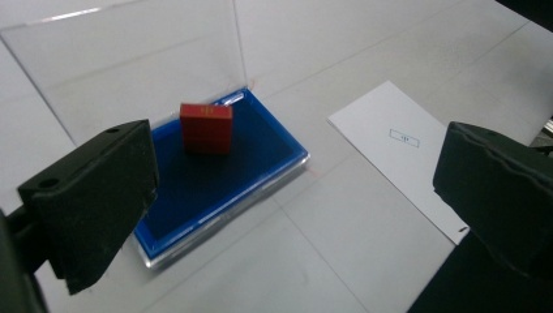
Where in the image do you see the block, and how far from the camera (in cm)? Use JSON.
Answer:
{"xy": [205, 128], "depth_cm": 19.1}

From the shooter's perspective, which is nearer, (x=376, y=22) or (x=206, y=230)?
(x=206, y=230)

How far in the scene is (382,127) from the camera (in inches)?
10.88

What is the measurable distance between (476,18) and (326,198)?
0.43 m

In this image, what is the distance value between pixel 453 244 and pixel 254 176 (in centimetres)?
16.6

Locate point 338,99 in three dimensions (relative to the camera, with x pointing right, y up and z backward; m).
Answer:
(0.062, 0.058, -0.286)

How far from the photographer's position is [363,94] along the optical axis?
0.973ft

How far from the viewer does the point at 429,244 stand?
0.22 m

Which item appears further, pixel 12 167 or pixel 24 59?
pixel 12 167

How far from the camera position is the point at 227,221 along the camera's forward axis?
7.86 inches

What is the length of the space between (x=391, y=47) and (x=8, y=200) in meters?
0.40

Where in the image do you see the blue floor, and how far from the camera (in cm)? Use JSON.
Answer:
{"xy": [215, 172], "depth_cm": 20.2}

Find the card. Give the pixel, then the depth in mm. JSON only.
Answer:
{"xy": [403, 153], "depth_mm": 264}

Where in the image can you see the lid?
(131, 72)

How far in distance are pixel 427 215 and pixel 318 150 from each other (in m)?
0.10

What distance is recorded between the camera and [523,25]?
46.1 cm

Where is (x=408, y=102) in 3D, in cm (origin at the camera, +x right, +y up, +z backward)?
(14.3, 5.9, -30.4)

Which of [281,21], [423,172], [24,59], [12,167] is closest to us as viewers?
[24,59]

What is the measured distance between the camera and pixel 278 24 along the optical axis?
337 millimetres

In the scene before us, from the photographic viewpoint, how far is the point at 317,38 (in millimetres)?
335

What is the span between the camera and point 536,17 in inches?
18.73
